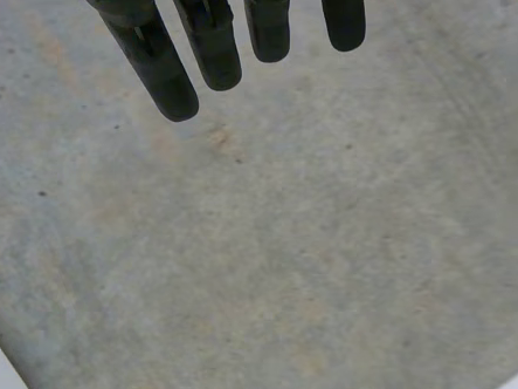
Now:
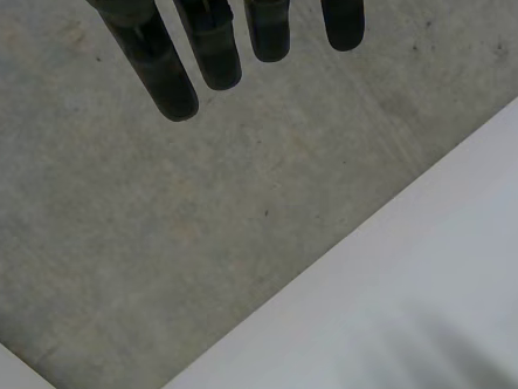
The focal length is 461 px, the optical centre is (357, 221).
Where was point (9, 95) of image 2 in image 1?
[148, 197]
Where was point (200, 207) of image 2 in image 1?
[329, 332]
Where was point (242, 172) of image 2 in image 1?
[382, 292]
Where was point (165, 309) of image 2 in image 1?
out of view
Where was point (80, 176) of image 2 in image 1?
[203, 286]
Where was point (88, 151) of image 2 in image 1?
[215, 259]
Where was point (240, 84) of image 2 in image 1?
[386, 190]
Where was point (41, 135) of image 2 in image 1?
[171, 239]
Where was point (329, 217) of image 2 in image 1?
[484, 354]
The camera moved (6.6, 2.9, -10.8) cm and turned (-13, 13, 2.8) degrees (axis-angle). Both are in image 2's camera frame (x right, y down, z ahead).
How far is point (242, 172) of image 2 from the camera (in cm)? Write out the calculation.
In image 1: (382, 292)
Lens distortion: small
With the camera's turn undone = (382, 292) rotated by (13, -13, -2.8) degrees = (277, 188)
Shift in x = 277 - 242 = 35 px
Pixels from centre = 277 - 357 = -80 px
Depth = (focal length * move right - pixels from centre * move ahead) / shift = (461 * 6.6 - (-80) * (-10.8)) / 35 = (3042.6 - 864) / 35 = 2178.6 / 35 = 62.2 cm
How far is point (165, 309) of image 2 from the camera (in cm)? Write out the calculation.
In image 1: out of view, so can't triangulate
Depth: about 62.5 cm
